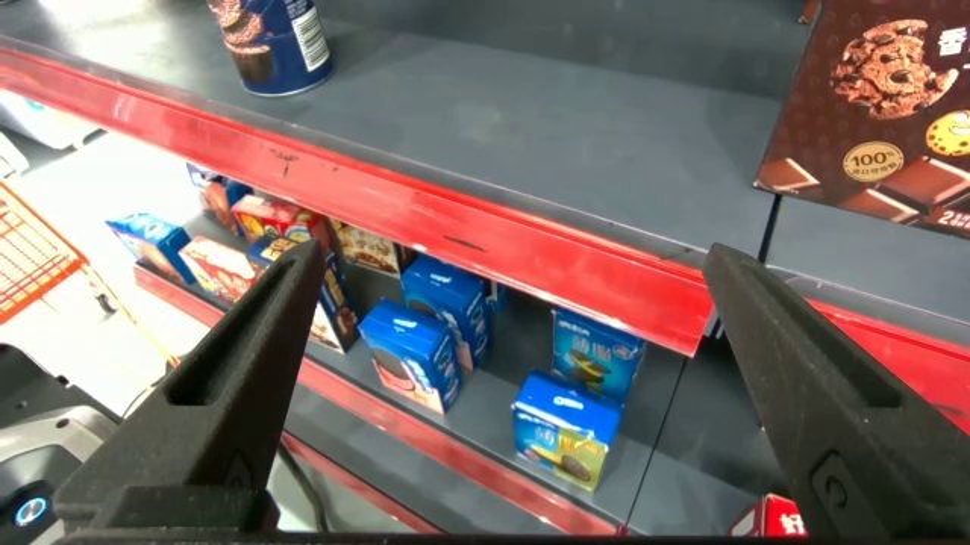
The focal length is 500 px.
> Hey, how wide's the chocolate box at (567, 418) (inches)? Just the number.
4
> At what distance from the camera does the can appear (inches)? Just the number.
13
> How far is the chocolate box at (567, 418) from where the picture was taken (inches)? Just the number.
19
